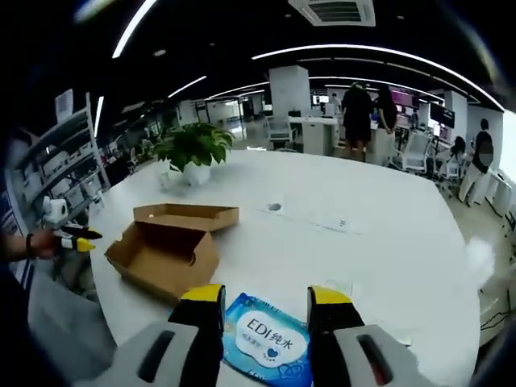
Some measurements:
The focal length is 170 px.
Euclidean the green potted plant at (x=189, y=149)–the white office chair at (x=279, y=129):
111.8 inches
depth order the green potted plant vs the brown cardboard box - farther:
the green potted plant
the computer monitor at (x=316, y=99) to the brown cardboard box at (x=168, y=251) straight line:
243.3 inches
